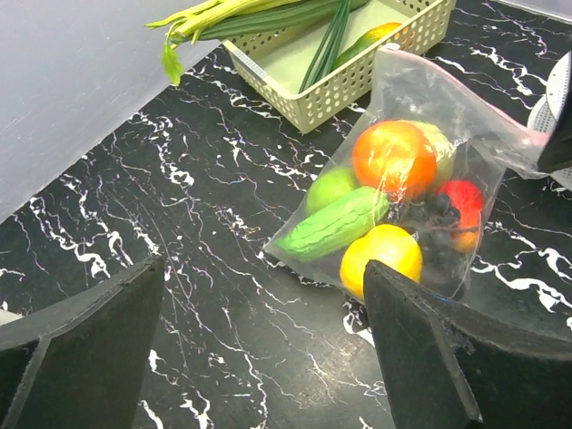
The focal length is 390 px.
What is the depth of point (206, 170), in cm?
56.9
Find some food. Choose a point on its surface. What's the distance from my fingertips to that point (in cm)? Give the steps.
Where the fingertips would meet: pixel (261, 268), depth: about 14.9 cm
Food: pixel (340, 222), depth: about 37.1 cm
Forward = object depth - fingertip depth = 37.1 - 14.9 = 22.2 cm
Right of the fingertips: about 7.1 cm
Down from the fingertips: about -1.7 cm
Total distance = sqrt(forward^2 + right^2 + down^2) = sqrt(22.2^2 + 7.1^2 + (-1.7)^2) = 23.4 cm
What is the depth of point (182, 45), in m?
0.672
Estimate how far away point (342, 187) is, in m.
0.397
